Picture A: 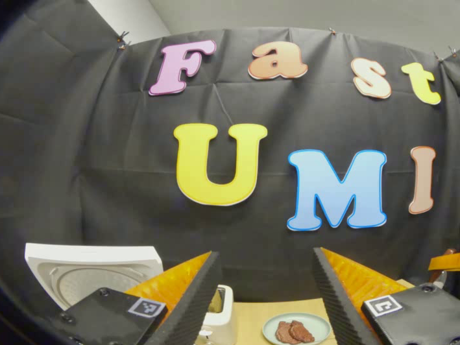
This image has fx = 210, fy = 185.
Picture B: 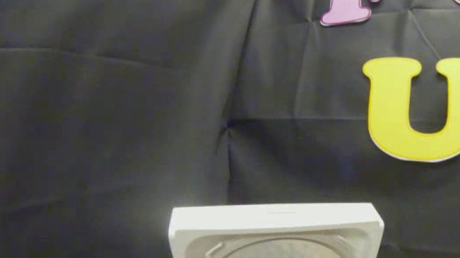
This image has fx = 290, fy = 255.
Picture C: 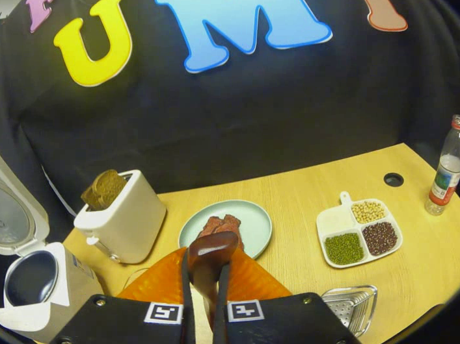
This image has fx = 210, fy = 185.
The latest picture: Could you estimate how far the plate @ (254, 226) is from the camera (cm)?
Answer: About 44.0 cm
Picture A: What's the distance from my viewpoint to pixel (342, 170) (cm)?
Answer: About 62.8 cm
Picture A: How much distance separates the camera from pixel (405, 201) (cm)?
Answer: About 53.4 cm
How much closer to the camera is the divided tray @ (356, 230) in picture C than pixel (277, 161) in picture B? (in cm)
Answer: 56.4 cm
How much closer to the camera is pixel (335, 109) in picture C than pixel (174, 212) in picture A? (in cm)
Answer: 27.9 cm
